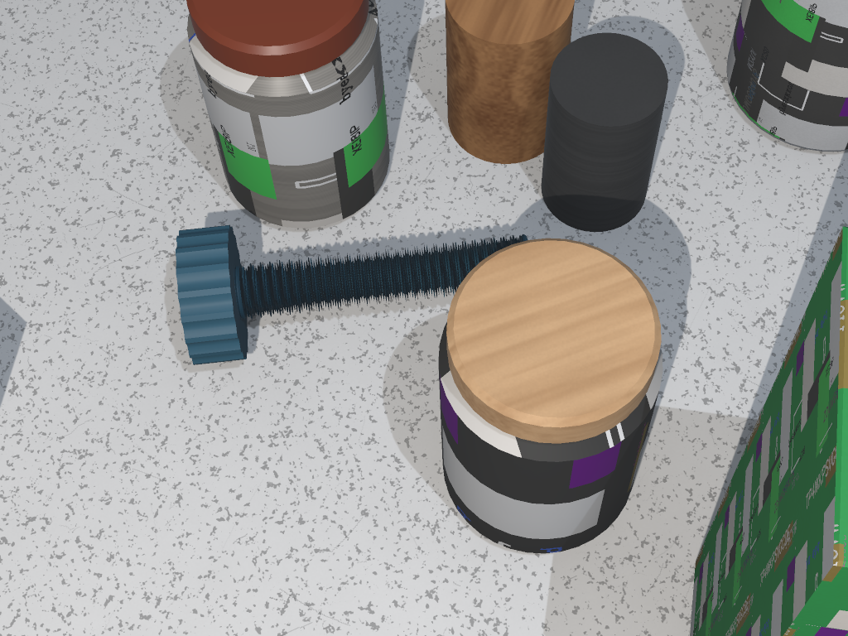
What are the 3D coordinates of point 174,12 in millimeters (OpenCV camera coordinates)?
(-105, -129, 589)

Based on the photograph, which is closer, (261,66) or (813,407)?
(813,407)

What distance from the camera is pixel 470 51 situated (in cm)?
49.6

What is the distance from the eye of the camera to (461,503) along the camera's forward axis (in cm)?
46.4

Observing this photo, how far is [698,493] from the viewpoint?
0.48m

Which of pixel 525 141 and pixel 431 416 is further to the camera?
pixel 525 141

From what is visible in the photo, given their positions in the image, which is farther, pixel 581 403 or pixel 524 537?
pixel 524 537

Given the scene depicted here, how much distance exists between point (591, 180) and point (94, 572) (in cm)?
22.0

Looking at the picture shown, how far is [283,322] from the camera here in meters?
0.52

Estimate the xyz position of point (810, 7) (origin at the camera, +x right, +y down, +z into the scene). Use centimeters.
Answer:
(13.2, -10.6, 48.1)

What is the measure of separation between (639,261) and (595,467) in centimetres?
13.9

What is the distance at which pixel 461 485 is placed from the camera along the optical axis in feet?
1.47

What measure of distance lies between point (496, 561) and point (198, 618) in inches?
3.97

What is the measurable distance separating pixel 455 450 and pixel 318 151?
0.404 ft

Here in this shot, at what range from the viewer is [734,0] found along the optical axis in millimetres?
584

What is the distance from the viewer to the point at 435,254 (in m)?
0.49

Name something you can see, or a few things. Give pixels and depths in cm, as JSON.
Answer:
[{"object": "bolt", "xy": [242, 291], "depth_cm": 48.9}]

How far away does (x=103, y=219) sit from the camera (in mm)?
541
